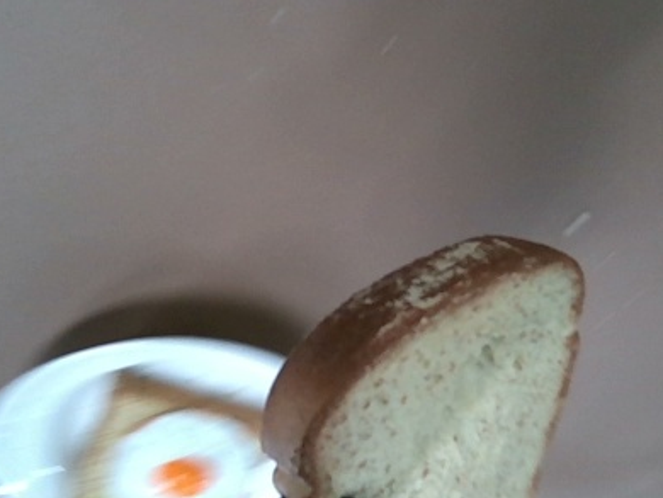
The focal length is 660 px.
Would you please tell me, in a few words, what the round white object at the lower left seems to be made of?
Smooth ceramic or plastic, apparently.
Quick one: point (63, 109) nearer the lens than point (653, 211)? Yes or no?
yes
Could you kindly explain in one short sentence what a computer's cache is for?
A cache keeps frequently used data close at hand so that it can be fetched more quickly.
From the bread slice at (453, 400), how far is point (79, 192)? (in centimetres)
23.0 cm
For my depth test, please say which of point (385, 17) and the bread slice at (453, 400) is the farther object.
point (385, 17)
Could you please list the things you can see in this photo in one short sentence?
I can see a thick slice of bread with a brown crust, and a white plate holding what looks like a fried egg on toast, against a plain surface.
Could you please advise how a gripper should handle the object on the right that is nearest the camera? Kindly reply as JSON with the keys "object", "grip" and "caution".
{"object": "bread slice", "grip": "hold it gently across its thickness, near the crust", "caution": "avoid squeezing hard, as it may squash or tear if it is soft"}
